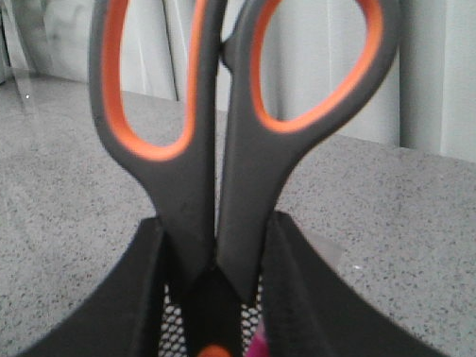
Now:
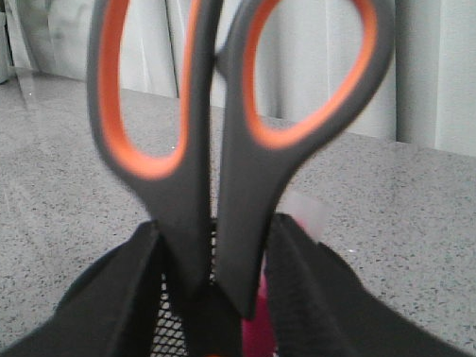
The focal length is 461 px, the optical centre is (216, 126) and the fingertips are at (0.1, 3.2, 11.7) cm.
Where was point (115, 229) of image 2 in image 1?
[114, 244]
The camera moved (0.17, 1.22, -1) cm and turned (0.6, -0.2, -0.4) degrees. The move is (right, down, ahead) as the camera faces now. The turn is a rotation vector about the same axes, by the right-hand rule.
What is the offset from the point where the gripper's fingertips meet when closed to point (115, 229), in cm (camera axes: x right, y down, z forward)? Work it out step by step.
Match in image 1: (114, 244)
Lens distortion: small
With the camera's turn undone = (114, 244) rotated by (-0.6, 0.2, 0.4) degrees = (115, 248)
Parallax in y = 248 - 229 = 19 px
Pixels from centre = 248 - 126 = 122 px
Depth = (focal length * move down - pixels from centre * move ahead) / parallax = (461 * 1.22 - 122 * (-1)) / 19 = (562.42 - (-122)) / 19 = 684.42 / 19 = 36.0 cm
Right of the camera = (x - centre x) * depth / focal length = (115 - 216) * 36.0 / 461 = -7.9 cm
Down from the camera = (y - centre y) * depth / focal length = (229 - 126) * 36.0 / 461 = 8.0 cm
From the fingertips = (right, down, depth) - fingertips = (-7.9, 8.0, 36.0) - (0.1, 3.2, 11.7) = (-8.0, 4.8, 24.3) cm
Between the fingers? no
